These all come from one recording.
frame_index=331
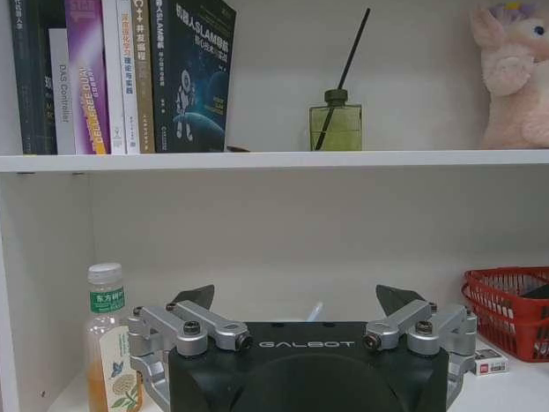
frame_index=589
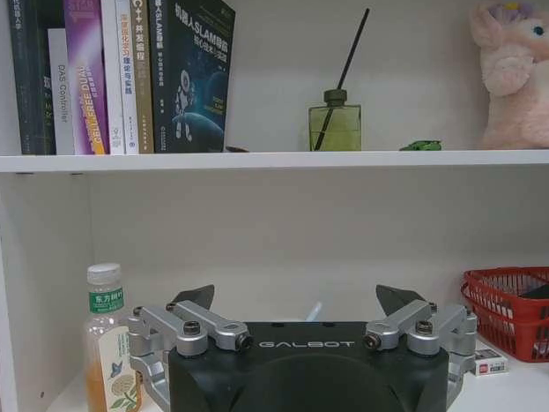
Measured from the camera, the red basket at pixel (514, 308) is 0.56 meters away.
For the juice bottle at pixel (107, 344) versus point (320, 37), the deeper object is point (320, 37).
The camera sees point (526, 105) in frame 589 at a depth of 0.55 meters.
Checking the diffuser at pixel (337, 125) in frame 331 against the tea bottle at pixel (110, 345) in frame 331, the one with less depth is the tea bottle.
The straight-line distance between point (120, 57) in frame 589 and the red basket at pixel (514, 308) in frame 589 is 0.70 meters.
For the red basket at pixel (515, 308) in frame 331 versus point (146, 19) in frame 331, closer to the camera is point (146, 19) in frame 331.
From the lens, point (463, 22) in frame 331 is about 0.66 meters away.
